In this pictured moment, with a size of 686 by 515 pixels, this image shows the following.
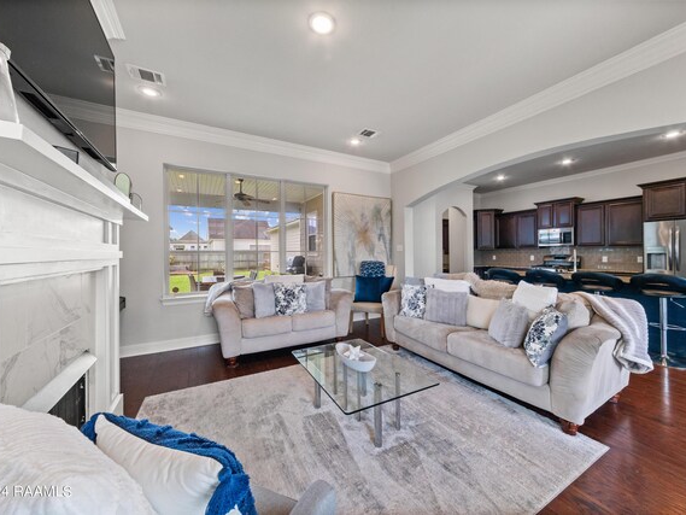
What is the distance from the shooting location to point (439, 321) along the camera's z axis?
2992 mm

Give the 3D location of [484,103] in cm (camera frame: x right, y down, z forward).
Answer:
(155, -169, 306)

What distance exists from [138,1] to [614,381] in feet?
14.1

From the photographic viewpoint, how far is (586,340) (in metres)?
1.80

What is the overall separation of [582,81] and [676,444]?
2912 mm

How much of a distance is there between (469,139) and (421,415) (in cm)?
333

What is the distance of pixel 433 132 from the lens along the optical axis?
3.81 m

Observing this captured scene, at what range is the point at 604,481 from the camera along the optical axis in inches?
57.9

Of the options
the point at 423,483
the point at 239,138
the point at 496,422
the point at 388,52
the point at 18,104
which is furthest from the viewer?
the point at 239,138

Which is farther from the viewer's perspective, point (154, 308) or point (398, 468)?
point (154, 308)

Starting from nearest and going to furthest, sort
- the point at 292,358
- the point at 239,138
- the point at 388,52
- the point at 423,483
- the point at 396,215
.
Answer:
1. the point at 423,483
2. the point at 388,52
3. the point at 292,358
4. the point at 239,138
5. the point at 396,215

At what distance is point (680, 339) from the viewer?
3033 millimetres

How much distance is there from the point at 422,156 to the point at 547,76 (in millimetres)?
1963

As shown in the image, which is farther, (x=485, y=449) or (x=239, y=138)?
(x=239, y=138)

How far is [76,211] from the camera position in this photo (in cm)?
143

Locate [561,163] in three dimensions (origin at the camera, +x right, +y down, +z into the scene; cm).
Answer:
(384, -165, 489)

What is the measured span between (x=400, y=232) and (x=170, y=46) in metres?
3.82

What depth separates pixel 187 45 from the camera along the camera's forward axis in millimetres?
2284

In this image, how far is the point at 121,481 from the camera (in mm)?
463

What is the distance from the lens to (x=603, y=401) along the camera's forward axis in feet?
6.60

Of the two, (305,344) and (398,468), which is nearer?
(398,468)

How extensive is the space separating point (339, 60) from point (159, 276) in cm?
317

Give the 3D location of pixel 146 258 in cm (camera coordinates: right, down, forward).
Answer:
(-238, 2, 352)
